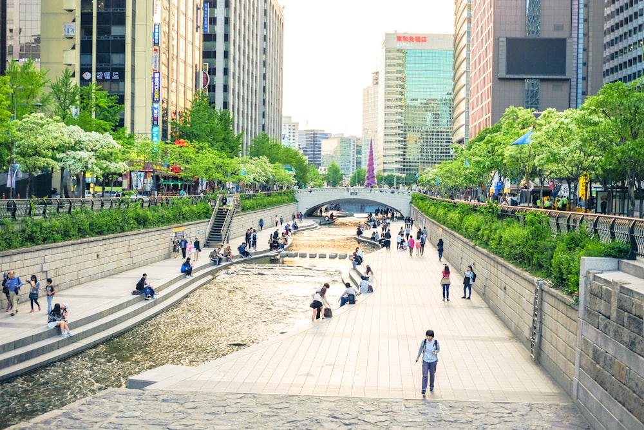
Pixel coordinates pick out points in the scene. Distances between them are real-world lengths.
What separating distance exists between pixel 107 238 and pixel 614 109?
84.0ft

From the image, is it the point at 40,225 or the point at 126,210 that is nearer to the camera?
the point at 40,225

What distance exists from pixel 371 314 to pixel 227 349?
5.77 m

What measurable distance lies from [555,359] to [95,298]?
58.9ft

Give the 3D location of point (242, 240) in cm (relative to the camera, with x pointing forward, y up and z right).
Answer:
(5453, -237, -731)

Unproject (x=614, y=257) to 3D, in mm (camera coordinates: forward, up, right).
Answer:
(12797, -916, 6311)

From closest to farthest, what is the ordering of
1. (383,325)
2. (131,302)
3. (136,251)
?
(383,325)
(131,302)
(136,251)

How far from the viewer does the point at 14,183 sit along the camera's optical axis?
39031 millimetres

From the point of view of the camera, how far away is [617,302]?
10781 mm

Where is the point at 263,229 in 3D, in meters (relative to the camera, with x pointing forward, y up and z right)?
(69.19, -1.65, -6.87)

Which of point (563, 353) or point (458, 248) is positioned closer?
point (563, 353)

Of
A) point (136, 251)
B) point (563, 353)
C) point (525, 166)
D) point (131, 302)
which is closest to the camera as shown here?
point (563, 353)

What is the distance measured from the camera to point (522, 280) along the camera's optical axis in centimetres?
1836

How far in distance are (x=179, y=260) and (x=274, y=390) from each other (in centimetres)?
2682

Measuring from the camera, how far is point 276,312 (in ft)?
83.9

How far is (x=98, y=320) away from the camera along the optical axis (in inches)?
842

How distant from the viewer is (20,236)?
24.7 metres

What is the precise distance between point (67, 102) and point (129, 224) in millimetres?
21530

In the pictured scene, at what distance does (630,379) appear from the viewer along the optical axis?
33.1 feet

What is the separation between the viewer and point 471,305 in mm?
24781

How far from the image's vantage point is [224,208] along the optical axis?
53281 mm

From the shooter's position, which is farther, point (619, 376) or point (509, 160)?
point (509, 160)

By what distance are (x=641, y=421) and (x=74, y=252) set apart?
80.5 ft
